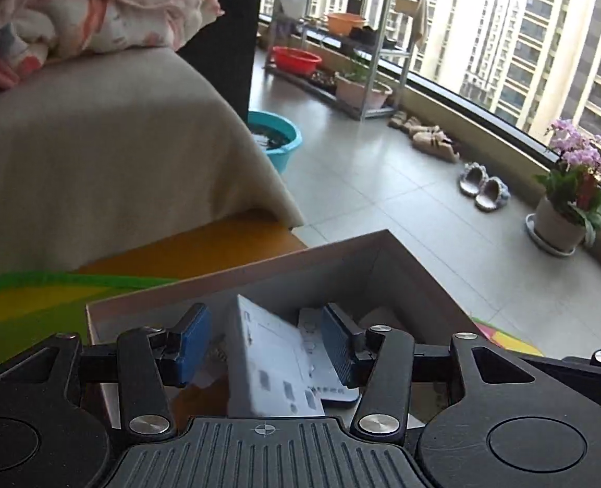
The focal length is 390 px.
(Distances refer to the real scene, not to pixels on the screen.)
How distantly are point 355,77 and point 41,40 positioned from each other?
202.6 cm

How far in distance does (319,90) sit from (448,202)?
1103mm

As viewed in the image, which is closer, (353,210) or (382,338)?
(382,338)

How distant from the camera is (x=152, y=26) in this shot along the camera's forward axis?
0.941ft

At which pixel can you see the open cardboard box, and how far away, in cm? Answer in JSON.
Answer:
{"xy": [241, 280], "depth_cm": 21.4}

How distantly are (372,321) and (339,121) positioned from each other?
6.104 feet

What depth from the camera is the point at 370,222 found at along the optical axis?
1.346 metres

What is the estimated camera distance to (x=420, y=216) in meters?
1.426

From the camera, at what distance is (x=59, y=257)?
261mm

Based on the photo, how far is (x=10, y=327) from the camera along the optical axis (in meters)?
0.210

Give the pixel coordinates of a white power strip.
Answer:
[277, 363]

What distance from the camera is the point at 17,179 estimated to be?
207mm

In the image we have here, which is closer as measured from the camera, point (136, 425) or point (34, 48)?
point (136, 425)

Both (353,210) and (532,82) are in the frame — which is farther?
(532,82)

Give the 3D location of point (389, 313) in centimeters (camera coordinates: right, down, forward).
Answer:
(5.9, 4.6, 25.2)

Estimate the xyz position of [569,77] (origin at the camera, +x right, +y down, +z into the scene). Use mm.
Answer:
(1519, -868, 1632)

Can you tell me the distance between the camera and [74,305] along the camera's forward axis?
0.786 ft

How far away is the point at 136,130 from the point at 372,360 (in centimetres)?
22.3

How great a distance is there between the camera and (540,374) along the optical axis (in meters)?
0.074
